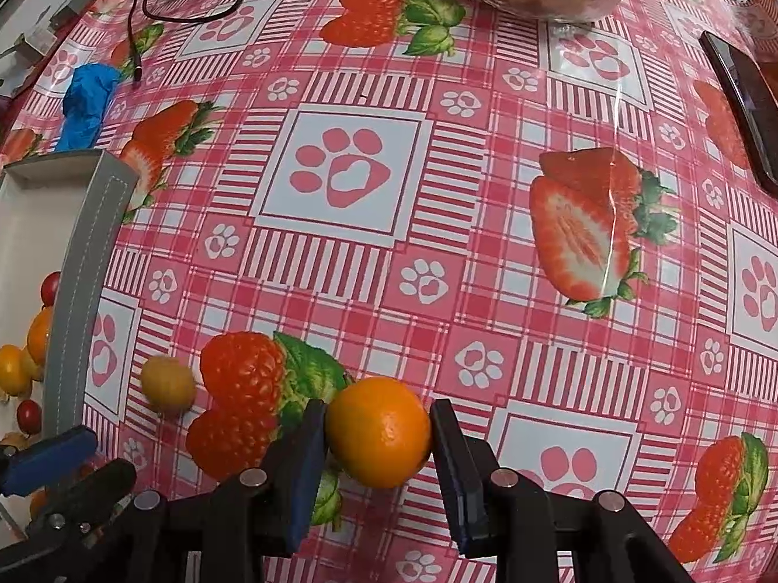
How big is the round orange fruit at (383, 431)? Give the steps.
True size ≈ 3.2 cm
Edge pixels: (330, 446), (429, 420)
Size in pixels = √((429 − 330)² + (446 − 420)²) = 102 px
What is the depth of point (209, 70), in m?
0.18
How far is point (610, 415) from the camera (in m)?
0.13
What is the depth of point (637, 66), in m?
0.14
